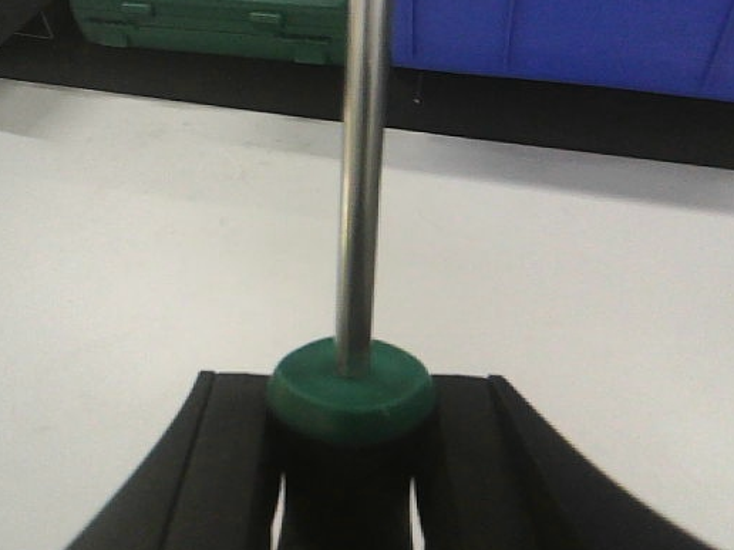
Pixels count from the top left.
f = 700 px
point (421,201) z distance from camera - 69.3 centimeters
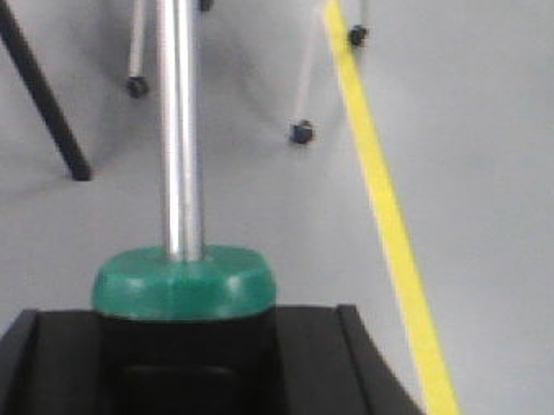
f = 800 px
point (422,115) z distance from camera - 207.5 centimeters
